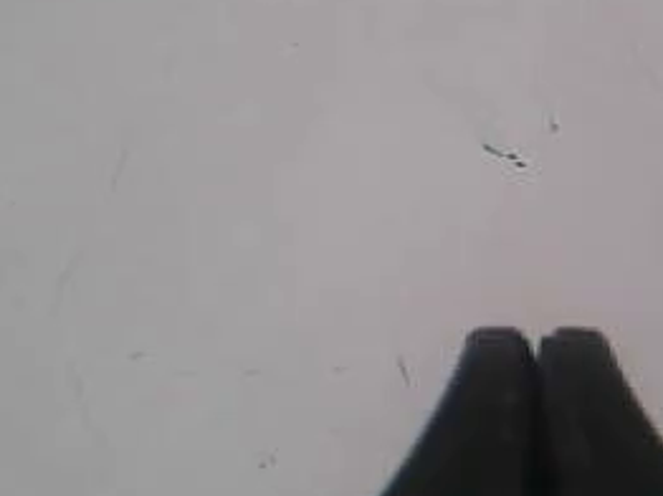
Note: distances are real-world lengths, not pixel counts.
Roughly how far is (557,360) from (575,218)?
0.19 meters

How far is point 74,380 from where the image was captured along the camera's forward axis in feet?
0.96

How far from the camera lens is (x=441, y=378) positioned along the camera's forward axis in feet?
0.90

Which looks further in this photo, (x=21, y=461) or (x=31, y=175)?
(x=31, y=175)

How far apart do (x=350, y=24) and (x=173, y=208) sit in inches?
3.25

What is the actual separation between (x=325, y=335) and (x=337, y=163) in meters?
0.06

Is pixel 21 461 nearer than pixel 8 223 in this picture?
Yes

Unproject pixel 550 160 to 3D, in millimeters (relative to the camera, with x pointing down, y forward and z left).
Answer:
(-22, 314, -55)

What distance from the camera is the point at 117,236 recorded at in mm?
322

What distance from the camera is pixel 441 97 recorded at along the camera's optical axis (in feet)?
1.11

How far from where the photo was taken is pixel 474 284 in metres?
0.29

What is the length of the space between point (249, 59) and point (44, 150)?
0.198 feet

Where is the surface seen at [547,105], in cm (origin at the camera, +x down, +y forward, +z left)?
(-3.8, 32.9, -5.7)

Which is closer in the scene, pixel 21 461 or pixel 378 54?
pixel 21 461

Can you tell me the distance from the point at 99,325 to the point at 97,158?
59mm

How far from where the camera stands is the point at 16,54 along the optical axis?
15.02 inches

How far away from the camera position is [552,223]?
0.980 ft

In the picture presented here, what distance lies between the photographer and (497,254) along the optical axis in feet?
0.97

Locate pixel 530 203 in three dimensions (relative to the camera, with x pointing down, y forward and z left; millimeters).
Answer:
(-10, 305, -48)

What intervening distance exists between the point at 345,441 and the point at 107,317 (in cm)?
6.9

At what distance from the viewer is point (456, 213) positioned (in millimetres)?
307

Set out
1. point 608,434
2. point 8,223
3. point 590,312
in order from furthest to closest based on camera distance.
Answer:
1. point 8,223
2. point 590,312
3. point 608,434

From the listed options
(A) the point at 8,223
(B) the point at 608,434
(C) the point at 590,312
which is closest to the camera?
(B) the point at 608,434
